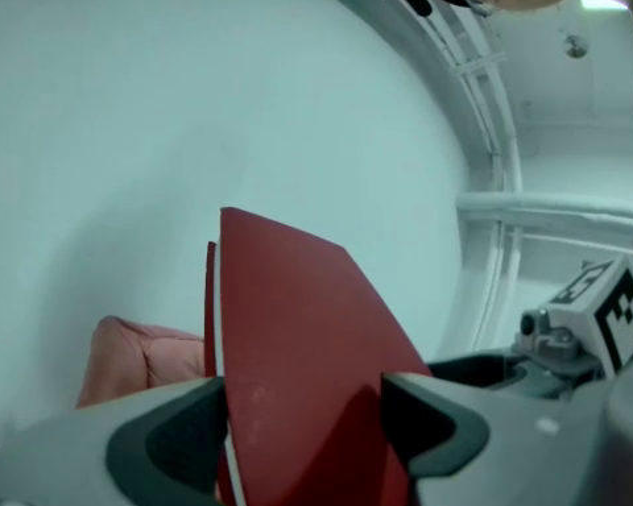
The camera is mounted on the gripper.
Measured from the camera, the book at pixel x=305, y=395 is 0.084 m away.
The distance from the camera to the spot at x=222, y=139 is 0.517 m.
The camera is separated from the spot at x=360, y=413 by 0.088 m.
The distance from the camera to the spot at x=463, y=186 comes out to 1.698 m.
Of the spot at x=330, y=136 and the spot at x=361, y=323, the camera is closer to the spot at x=361, y=323.
